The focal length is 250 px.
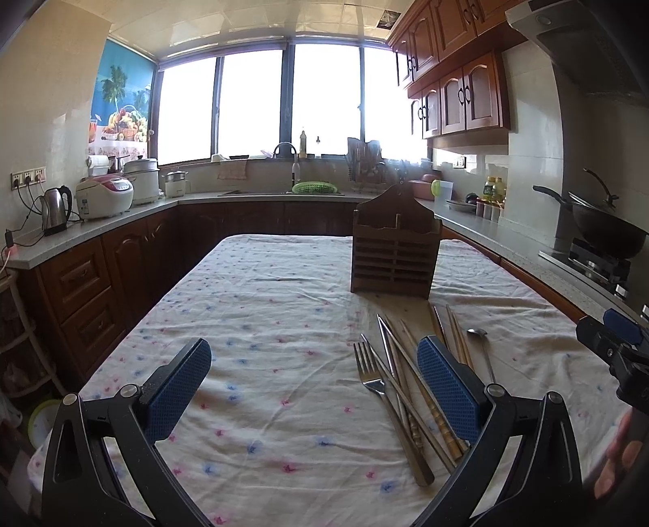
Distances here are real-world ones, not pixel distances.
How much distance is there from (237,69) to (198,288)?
2.31m

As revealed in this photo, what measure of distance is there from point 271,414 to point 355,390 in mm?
85

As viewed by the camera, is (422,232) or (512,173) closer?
(422,232)

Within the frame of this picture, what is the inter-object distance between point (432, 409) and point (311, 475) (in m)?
0.13

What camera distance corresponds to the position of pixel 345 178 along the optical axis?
187.5 centimetres

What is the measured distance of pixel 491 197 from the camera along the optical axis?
3.700 feet

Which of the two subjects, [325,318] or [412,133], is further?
[412,133]

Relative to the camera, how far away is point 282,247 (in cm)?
64.6

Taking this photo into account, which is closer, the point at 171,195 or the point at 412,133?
the point at 171,195

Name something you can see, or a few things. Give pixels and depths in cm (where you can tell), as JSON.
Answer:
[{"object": "green basket", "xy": [314, 187], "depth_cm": 150.8}, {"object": "metal fork", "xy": [375, 385], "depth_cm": 22.8}, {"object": "kettle", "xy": [55, 209]}, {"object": "wooden slatted utensil holder", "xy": [394, 251], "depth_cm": 38.8}, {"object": "stove", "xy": [598, 266]}, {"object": "cloth-covered table", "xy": [260, 324], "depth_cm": 32.8}]

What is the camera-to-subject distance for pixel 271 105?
73.16 inches

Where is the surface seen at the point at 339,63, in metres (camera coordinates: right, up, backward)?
(0.246, 1.830, -1.703)

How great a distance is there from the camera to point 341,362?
26.2 cm

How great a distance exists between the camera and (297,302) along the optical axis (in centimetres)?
38.5

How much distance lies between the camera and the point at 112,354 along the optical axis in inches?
8.98

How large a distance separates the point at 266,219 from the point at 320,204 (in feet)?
1.08

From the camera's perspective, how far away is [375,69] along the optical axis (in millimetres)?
1715

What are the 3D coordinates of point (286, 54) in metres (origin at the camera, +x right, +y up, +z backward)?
(-0.233, 1.918, -1.652)
